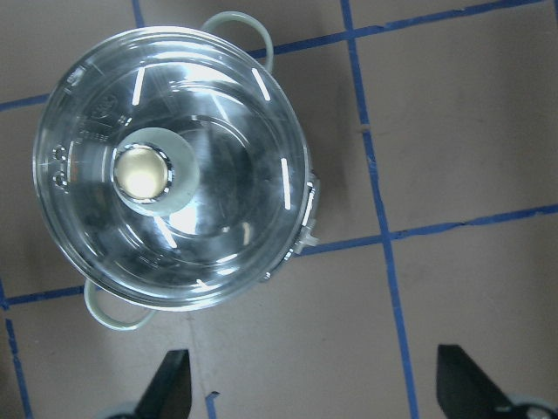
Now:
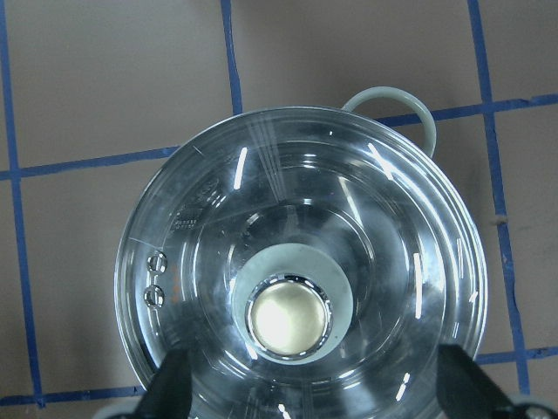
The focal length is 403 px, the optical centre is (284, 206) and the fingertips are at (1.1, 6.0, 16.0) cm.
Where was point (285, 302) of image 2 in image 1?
[139, 161]
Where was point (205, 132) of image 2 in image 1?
[94, 48]
